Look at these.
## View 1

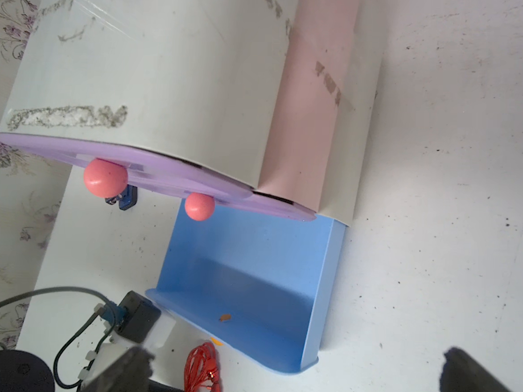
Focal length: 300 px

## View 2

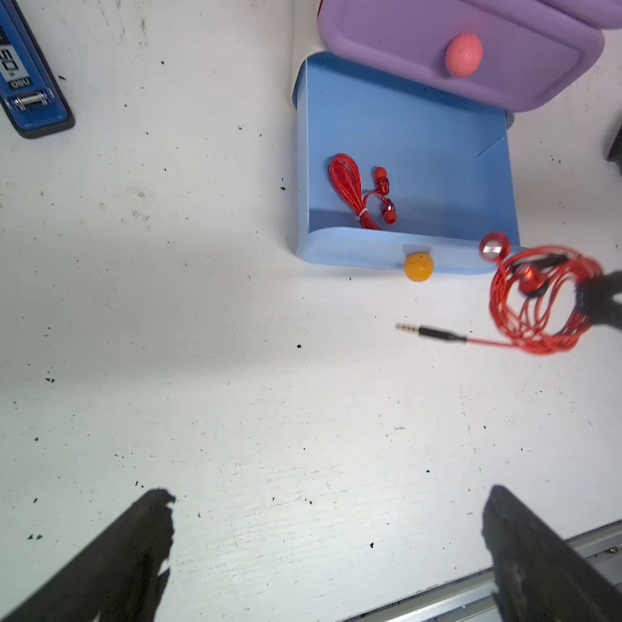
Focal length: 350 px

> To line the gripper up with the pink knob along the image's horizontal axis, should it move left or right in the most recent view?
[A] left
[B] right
[B] right
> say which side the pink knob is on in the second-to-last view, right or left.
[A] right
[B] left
[B] left
